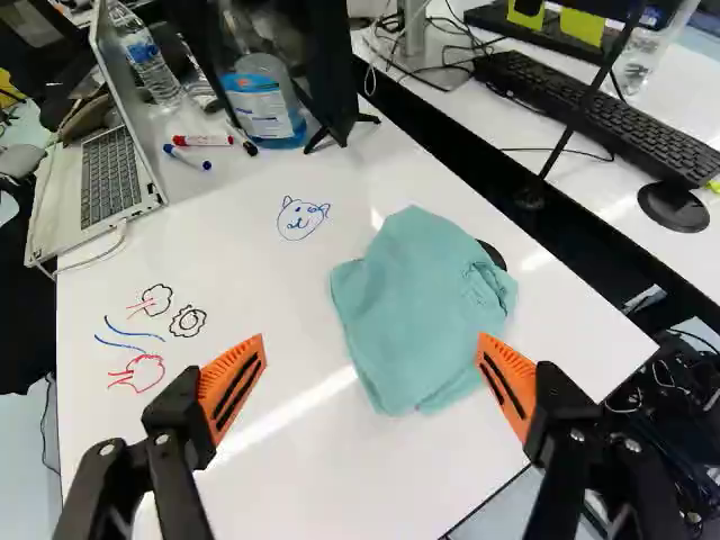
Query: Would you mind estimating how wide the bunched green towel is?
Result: Approx. 7.9 inches.
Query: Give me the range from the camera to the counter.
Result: Approx. 9.9 inches.
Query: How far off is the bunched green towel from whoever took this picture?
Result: Approx. 11.1 inches.
